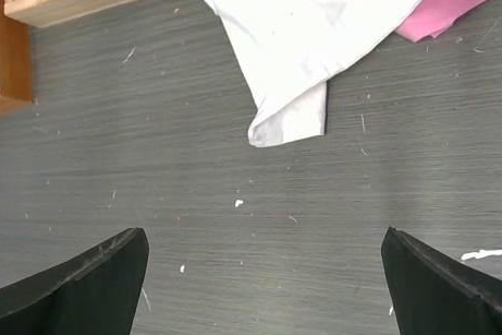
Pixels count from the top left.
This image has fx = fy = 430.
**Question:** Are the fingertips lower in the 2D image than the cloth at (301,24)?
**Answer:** yes

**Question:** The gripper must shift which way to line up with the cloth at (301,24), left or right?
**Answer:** right

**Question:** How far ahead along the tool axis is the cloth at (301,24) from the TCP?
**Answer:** approx. 27.4 cm

